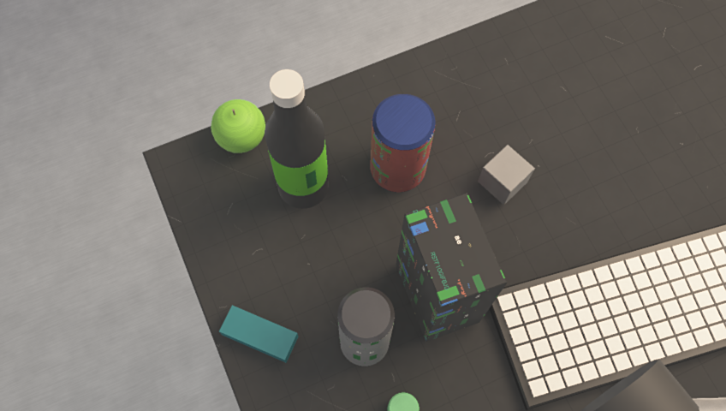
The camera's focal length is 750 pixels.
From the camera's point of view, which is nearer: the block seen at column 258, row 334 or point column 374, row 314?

point column 374, row 314

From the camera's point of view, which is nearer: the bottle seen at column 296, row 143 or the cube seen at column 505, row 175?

bottle

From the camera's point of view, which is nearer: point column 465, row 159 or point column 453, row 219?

point column 453, row 219

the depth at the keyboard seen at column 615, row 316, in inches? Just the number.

32.1

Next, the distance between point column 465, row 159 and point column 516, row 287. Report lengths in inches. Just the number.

6.6

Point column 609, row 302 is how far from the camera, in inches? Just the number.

32.2

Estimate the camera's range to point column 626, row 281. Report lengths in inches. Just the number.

32.6

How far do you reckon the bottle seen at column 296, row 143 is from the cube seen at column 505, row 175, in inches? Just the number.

10.0

